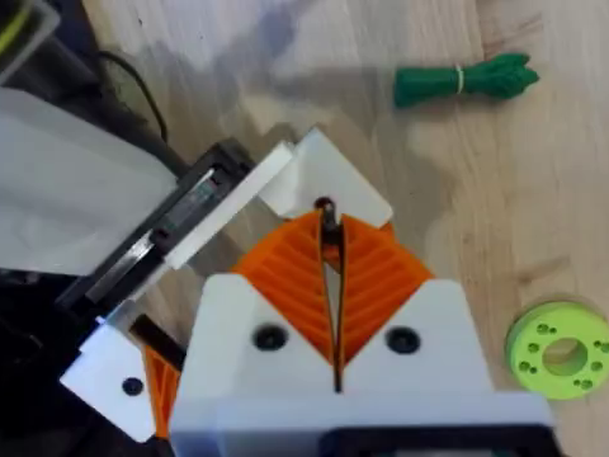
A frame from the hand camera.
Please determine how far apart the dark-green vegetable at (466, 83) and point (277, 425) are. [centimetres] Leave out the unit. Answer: 30.5
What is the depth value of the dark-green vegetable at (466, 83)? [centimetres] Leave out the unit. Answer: 33.4
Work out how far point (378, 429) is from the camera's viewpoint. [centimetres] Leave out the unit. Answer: 9.6
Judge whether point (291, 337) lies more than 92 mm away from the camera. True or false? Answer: true
